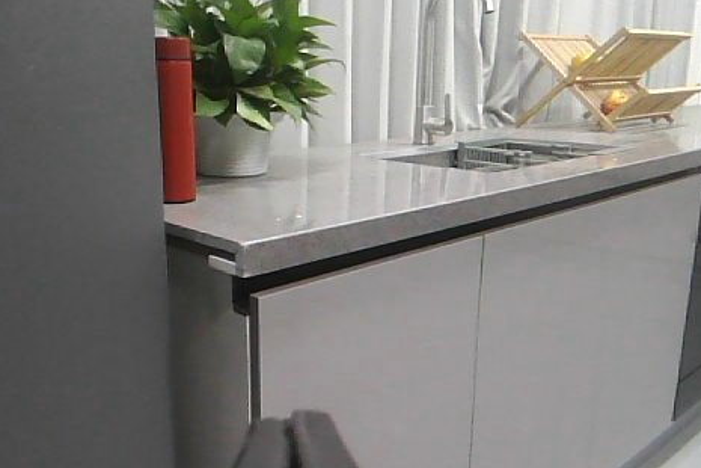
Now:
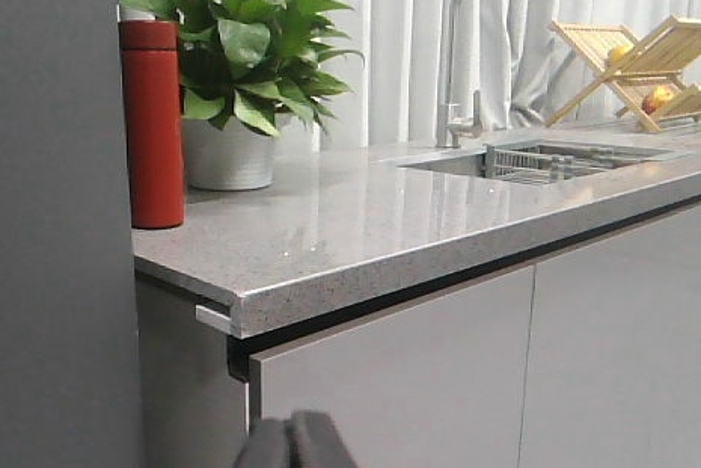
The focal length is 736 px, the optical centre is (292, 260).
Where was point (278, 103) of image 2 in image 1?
[272, 103]
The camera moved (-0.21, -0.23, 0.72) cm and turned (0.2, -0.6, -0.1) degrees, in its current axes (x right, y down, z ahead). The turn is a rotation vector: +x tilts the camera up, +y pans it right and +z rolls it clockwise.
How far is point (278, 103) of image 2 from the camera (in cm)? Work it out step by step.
In image 1: (272, 103)
Lens distortion: small
Without the rotation = (272, 103) rotated by (-0.2, 0.6, 0.1) degrees = (280, 106)
Shift in y = 106 - 103 = 3 px, too small to triangulate
Depth ≈ 106.5 cm
